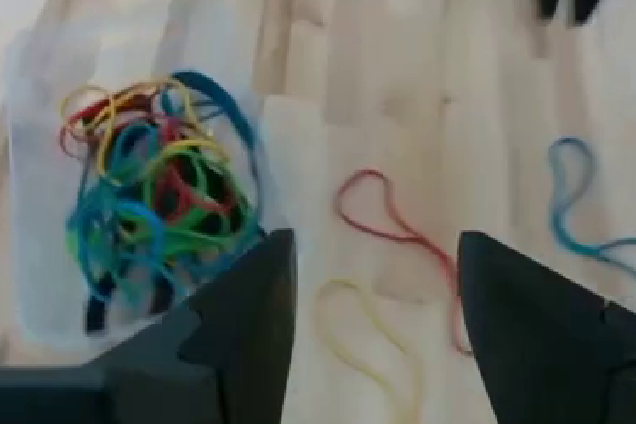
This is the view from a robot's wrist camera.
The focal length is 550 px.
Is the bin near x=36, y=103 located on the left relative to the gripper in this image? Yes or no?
yes
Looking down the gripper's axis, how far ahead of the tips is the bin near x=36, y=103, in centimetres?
29.0 cm
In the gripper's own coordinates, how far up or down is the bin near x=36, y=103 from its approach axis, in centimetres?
4.3 cm down
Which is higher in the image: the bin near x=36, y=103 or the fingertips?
the bin near x=36, y=103
